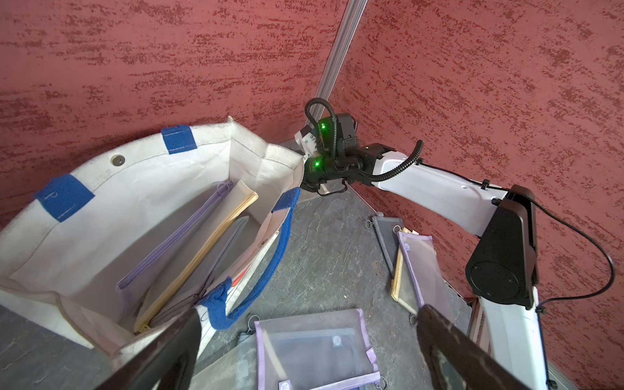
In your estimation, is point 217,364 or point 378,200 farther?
point 378,200

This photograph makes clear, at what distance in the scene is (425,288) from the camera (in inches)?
22.09

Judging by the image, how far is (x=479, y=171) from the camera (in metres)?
0.53

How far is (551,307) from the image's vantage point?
1.727 ft

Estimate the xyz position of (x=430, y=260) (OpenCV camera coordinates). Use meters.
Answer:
(0.344, 0.179, 0.623)

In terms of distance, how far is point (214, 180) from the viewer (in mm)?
403

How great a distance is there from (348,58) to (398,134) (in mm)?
253

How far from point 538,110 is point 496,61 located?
120 mm

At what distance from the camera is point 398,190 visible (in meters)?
0.38

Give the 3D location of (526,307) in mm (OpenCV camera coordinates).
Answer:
(260, 128, 261)

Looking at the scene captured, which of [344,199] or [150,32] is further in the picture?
[344,199]

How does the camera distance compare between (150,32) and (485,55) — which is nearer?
(150,32)

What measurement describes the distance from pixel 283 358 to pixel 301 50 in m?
0.63

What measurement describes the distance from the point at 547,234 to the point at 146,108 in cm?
84.7

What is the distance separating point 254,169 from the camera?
14.95 inches

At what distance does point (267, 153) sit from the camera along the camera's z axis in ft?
1.17

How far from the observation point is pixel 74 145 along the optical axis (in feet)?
1.12

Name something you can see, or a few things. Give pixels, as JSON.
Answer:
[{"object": "purple-zip pencil pouch", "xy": [178, 243]}]
